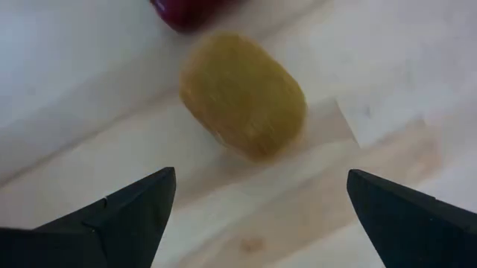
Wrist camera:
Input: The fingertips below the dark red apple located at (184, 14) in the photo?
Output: Yes.
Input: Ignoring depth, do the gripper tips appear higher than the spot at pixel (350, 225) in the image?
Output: Yes.
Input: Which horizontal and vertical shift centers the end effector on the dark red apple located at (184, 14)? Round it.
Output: Move 4 cm left and 7 cm up to align with the dark red apple located at (184, 14).
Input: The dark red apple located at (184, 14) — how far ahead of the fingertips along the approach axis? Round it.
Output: 4 cm forward.
